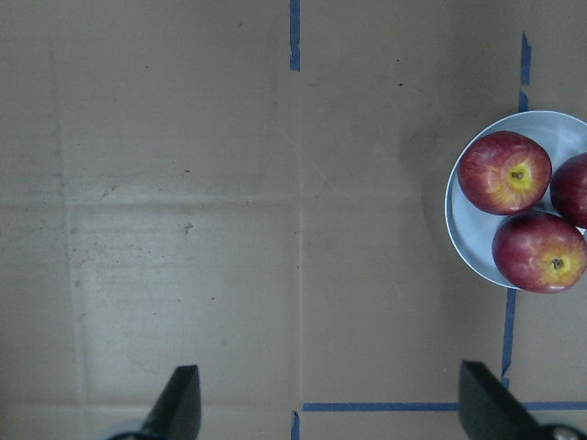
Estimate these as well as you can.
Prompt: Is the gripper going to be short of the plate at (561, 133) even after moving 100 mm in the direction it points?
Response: yes

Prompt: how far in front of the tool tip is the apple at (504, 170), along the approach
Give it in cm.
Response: 22.6 cm

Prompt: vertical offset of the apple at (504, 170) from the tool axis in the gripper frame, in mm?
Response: up by 82 mm

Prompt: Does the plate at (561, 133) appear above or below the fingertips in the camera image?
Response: above

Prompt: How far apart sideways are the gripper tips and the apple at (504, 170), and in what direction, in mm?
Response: right by 174 mm

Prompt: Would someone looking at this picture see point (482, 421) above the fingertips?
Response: no

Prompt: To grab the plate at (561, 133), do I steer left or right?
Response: right

